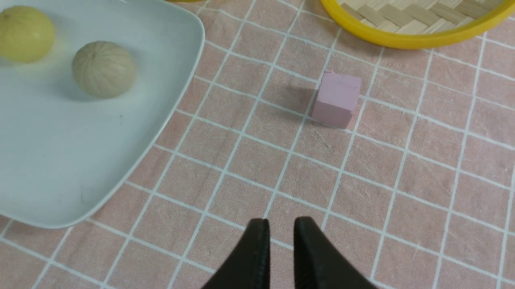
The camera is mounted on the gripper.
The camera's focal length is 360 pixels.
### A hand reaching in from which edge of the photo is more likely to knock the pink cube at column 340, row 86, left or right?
right

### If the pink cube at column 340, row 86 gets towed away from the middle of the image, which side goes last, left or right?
left

